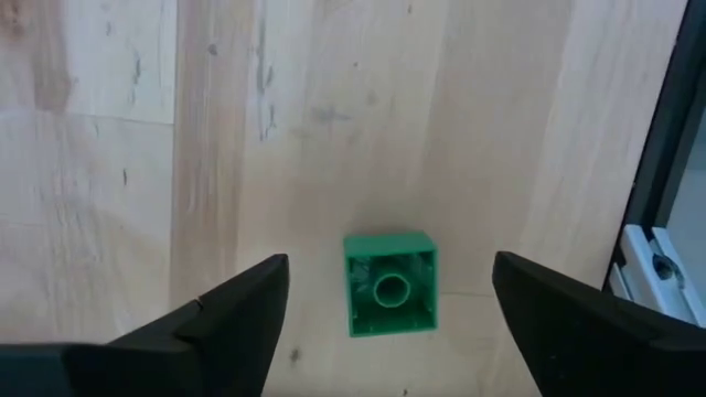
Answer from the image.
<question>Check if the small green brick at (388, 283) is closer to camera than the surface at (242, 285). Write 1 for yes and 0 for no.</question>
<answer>0</answer>
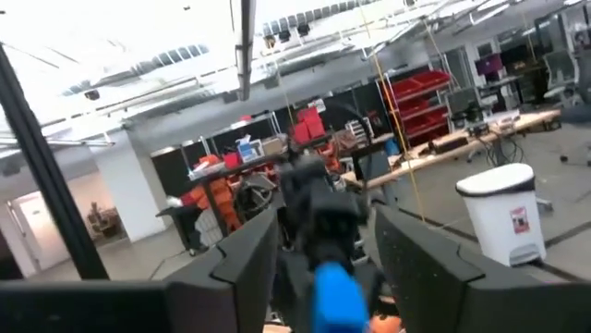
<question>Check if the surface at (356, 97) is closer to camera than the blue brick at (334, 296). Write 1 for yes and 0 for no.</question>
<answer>0</answer>
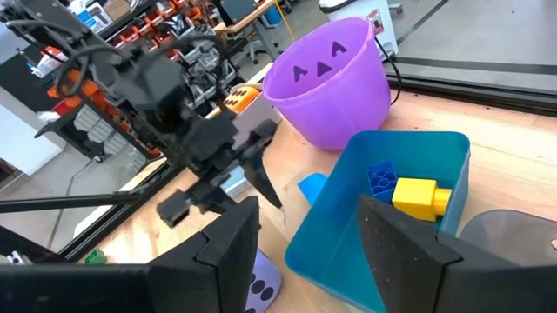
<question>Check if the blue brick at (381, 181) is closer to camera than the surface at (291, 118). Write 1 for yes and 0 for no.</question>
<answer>1</answer>
